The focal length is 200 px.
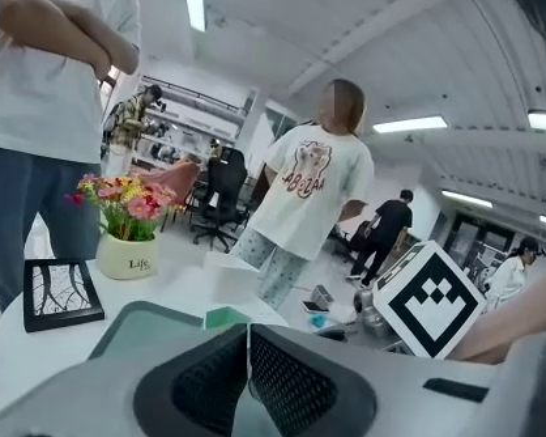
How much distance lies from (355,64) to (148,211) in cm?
303.2

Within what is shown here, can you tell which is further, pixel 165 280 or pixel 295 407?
pixel 165 280

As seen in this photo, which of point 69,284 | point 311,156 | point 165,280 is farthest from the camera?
point 311,156

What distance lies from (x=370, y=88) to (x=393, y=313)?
3366 millimetres

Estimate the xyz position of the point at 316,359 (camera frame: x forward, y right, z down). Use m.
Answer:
(0.066, 0.018, 0.054)

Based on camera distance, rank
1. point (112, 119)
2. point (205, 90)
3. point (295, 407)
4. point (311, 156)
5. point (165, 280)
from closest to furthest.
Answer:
point (295, 407) < point (165, 280) < point (311, 156) < point (112, 119) < point (205, 90)

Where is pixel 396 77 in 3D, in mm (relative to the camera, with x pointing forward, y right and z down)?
(2066, 1609, -1786)

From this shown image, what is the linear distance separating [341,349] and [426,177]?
17.145 feet

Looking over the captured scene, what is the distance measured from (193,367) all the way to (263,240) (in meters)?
0.881

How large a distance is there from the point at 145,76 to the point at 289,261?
4.732 m

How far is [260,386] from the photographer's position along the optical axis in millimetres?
85

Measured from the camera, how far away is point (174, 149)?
10.106ft

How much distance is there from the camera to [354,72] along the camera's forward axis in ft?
7.616

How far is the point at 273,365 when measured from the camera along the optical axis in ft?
0.255

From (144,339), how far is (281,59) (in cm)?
352.5

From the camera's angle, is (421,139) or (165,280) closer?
(165,280)

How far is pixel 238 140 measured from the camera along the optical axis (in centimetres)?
356.7

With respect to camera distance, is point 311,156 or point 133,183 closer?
point 133,183

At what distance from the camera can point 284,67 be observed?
9.081ft

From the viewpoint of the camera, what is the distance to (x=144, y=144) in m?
2.882

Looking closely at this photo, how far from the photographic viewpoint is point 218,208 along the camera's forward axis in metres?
2.094

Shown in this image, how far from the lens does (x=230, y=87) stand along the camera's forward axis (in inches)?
140.19

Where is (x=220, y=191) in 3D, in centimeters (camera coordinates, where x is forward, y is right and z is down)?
(207.4, -56.8, -29.5)
